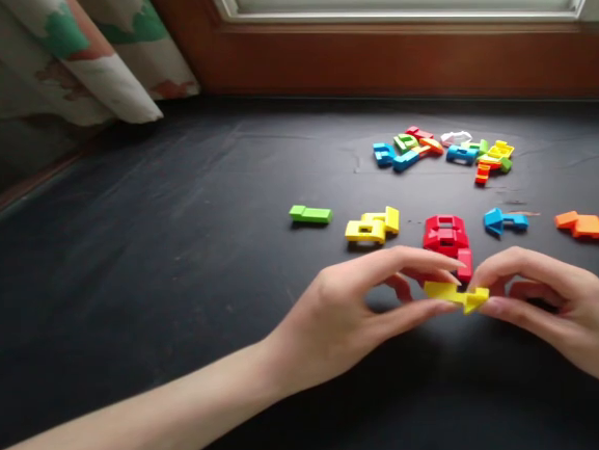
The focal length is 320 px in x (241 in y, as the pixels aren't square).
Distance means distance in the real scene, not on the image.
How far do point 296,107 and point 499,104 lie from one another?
0.348 meters

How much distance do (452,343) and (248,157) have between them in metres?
0.356

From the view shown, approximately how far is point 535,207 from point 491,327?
0.544 ft

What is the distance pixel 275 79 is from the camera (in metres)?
0.546

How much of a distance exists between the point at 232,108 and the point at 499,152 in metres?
0.459

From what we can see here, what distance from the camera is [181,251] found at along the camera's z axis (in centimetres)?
36.5

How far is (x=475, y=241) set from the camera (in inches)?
11.38

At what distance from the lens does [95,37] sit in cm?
41.3

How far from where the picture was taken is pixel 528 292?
224mm

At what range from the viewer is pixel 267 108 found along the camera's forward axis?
562 millimetres

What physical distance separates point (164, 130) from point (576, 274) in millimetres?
573

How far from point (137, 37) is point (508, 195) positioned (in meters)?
0.560

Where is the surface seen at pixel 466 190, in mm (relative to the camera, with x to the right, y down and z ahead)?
(180, -46, 326)

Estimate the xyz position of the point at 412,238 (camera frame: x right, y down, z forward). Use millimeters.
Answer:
(107, 20, 308)

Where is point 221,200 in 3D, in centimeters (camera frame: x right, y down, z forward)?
(-7.9, -3.9, 40.3)

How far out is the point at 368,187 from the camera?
0.364m

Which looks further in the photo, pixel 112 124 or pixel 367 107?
pixel 112 124

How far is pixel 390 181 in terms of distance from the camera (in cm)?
36.3

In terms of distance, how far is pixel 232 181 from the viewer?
421 mm
